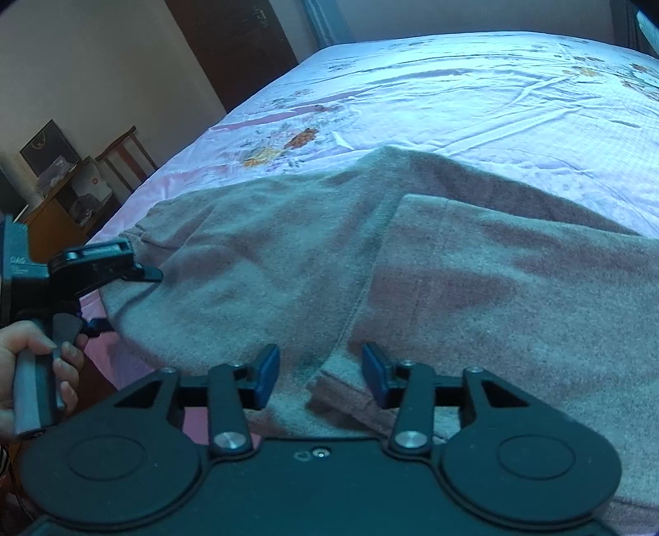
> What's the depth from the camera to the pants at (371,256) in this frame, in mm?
202 mm.
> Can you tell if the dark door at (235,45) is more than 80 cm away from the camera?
Yes.
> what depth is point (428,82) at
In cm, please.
44.3 cm.
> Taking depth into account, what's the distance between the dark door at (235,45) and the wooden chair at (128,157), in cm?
111.3 cm.
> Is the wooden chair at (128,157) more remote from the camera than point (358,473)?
Yes.
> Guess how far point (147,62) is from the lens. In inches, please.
62.0 in.
